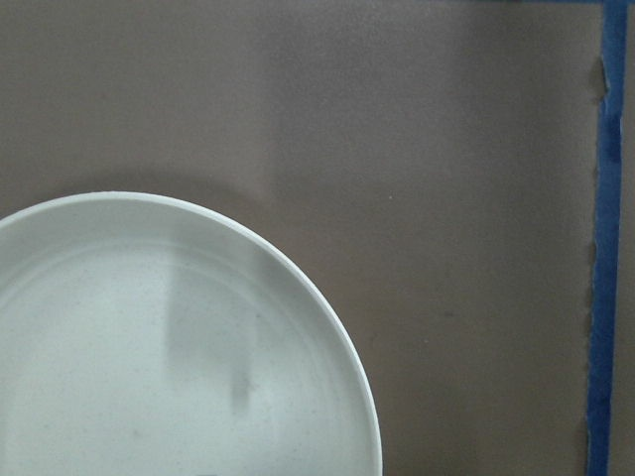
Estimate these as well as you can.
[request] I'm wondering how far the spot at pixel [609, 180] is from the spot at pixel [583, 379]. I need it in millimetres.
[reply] 83
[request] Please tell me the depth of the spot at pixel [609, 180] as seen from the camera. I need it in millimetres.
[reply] 189
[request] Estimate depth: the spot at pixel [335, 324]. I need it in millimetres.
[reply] 180
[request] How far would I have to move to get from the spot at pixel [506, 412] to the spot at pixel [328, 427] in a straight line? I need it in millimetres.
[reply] 74
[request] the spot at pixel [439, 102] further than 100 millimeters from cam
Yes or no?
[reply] Yes
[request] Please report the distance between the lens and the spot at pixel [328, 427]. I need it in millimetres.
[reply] 186
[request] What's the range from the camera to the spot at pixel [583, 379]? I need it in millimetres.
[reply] 188
